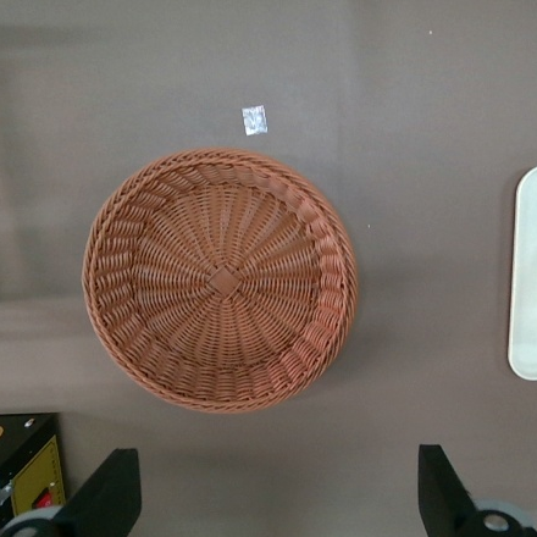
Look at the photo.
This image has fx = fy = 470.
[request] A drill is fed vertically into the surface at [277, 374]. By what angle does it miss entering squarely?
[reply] 58°
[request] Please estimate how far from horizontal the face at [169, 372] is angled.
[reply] 60°
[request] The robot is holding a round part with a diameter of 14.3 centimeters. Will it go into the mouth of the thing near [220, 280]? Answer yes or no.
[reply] yes
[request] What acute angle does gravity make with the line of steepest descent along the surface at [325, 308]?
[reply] 33°
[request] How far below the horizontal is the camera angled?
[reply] 80°
